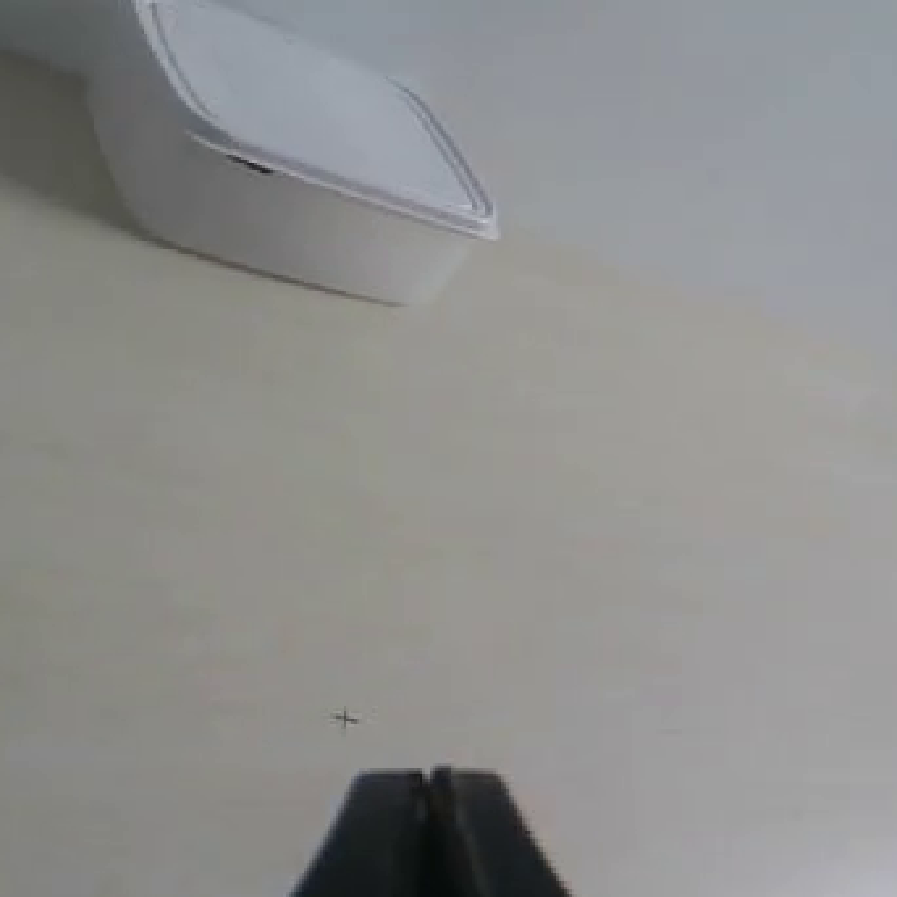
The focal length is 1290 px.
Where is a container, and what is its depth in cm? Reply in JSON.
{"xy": [263, 153], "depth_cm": 55.0}
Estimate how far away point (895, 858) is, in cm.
55.4
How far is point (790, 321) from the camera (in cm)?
97.0
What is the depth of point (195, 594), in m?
0.432
